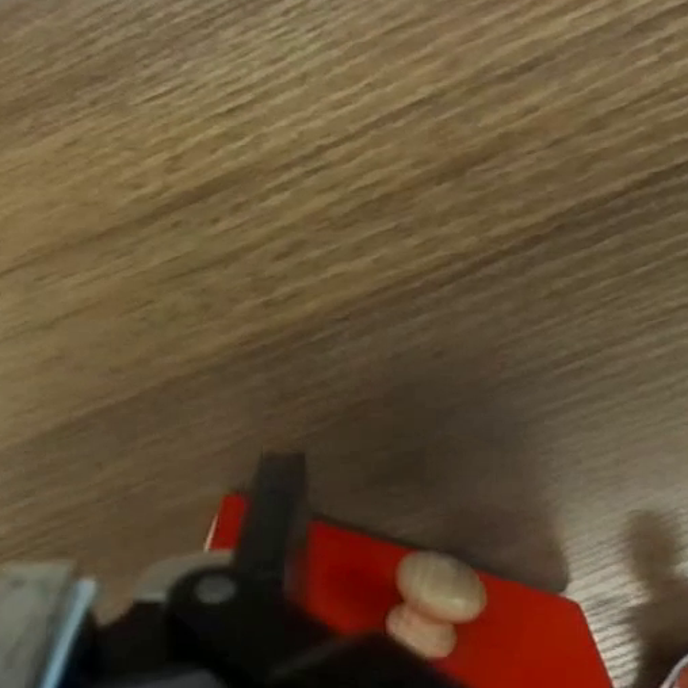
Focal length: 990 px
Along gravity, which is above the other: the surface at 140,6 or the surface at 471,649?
the surface at 471,649
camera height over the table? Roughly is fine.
25 cm
